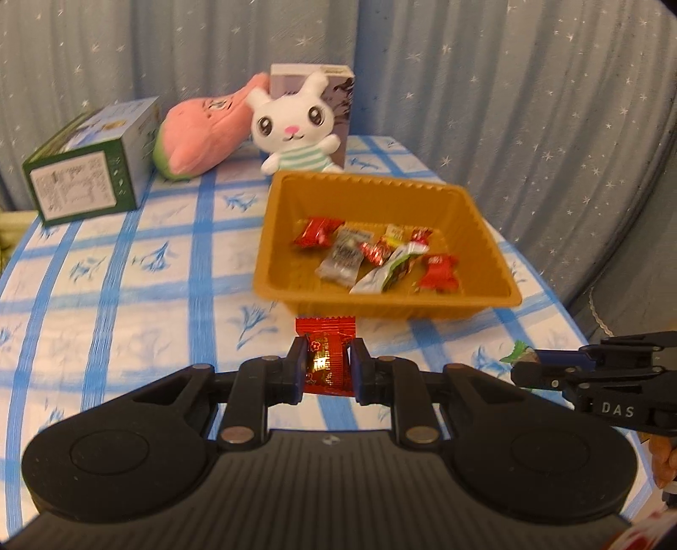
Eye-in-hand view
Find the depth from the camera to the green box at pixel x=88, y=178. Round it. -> 36 centimetres
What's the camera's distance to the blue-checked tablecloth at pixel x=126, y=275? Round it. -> 34 centimetres
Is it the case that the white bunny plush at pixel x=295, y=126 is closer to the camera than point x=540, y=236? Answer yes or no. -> yes
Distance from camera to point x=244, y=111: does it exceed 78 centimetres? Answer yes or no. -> no
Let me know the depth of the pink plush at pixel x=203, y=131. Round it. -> 45 centimetres
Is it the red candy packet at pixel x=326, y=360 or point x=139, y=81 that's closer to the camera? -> the red candy packet at pixel x=326, y=360
